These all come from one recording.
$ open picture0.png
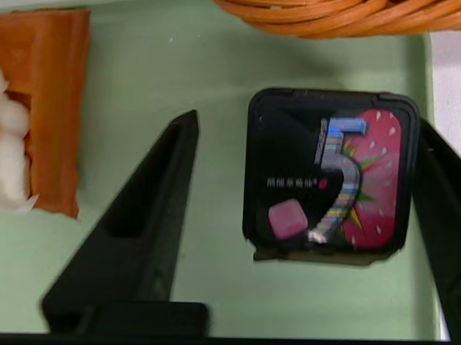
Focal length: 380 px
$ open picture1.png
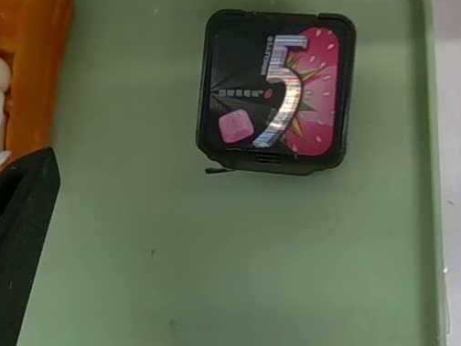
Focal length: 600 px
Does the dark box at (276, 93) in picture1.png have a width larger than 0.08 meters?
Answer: no
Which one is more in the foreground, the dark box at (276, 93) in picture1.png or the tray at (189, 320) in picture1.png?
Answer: Looking at the dark box at (276, 93) in picture1.png and the tray at (189, 320) in picture1.png, what sits nearer the lens is the dark box.
